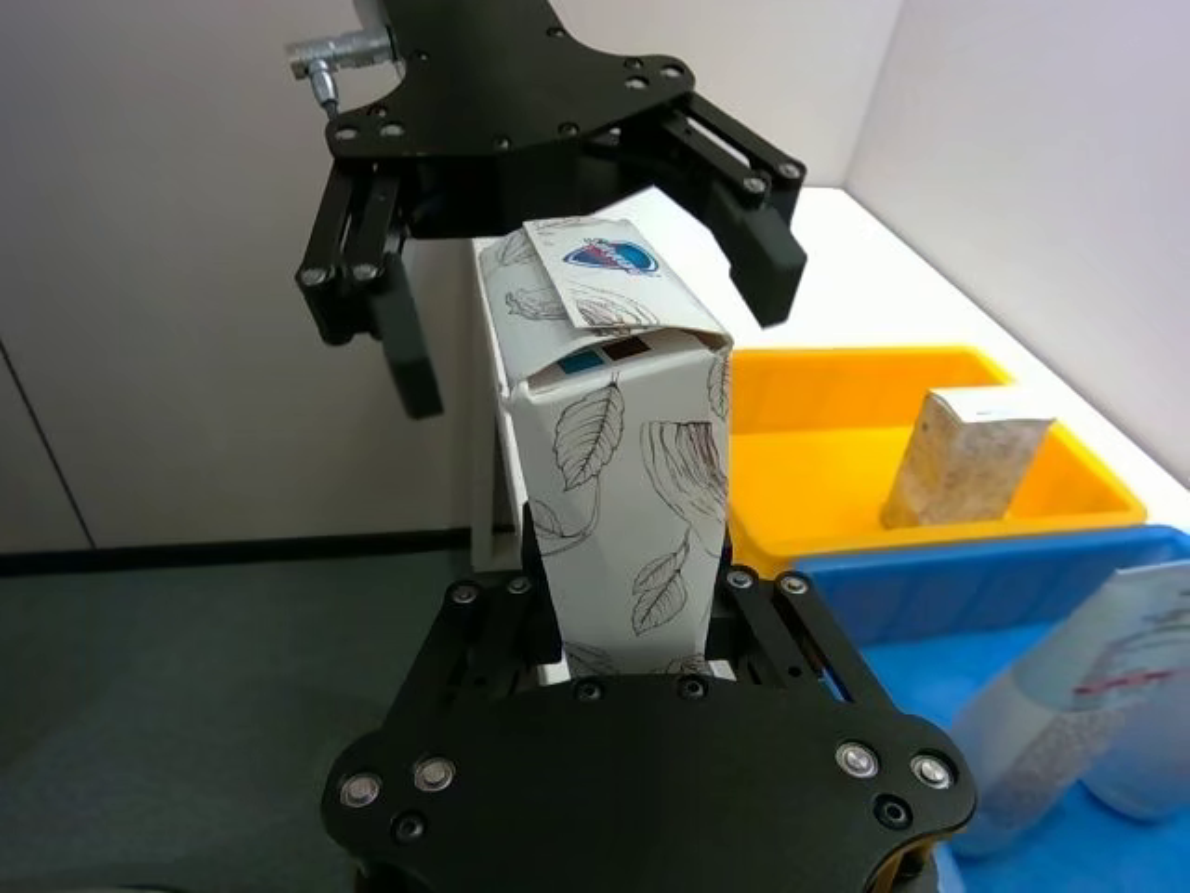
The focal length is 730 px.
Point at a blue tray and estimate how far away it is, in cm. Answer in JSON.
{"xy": [993, 585], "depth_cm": 39.5}
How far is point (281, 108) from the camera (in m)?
0.81
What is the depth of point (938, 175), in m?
0.79
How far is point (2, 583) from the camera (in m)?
1.18
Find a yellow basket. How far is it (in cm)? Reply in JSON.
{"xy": [824, 419], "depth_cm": 54.9}
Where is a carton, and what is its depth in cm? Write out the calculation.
Position in the image: (614, 354)
Edges: (521, 462), (725, 421)
Span in pixels = √((725 - 521)² + (462 - 421)²) = 208 px
Physical span ≈ 3.2 cm
Distance = focal length · physical span / span in pixels = 730 · 3.2 / 208 = 11.2 cm
